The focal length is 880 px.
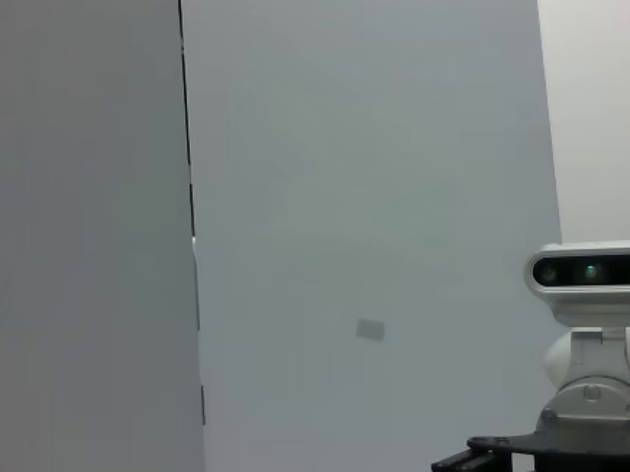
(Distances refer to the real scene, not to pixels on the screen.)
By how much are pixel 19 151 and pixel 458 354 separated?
47.4 centimetres

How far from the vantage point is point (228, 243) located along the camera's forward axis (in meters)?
0.92

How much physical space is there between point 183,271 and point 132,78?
0.19 m

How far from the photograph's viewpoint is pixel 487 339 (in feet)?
2.92

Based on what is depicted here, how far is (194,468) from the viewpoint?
0.84 m

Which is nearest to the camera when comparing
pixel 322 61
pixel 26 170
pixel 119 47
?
pixel 26 170

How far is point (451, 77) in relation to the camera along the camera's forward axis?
0.91m

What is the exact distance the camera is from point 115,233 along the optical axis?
74.6cm

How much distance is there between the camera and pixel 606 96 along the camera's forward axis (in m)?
1.37

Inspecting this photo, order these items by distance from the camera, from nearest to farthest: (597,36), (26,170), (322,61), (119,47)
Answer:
(26,170)
(119,47)
(322,61)
(597,36)

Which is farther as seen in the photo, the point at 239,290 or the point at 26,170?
the point at 239,290

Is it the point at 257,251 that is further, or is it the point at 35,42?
the point at 257,251

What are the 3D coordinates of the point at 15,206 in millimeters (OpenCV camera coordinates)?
(-220, -22, 637)

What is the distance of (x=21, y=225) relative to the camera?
2.102 feet

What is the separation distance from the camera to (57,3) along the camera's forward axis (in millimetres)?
705

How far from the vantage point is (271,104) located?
0.93 meters

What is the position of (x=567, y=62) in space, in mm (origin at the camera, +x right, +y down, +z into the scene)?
(384, -266, 1386)

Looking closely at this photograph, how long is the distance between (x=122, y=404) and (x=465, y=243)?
1.235 feet

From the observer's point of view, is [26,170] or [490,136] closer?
[26,170]

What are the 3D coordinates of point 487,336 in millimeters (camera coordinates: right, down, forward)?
(170, 100, 889)

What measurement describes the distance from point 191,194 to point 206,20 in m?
0.19

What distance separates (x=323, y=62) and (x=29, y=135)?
1.198 feet

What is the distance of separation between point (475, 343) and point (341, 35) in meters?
0.34
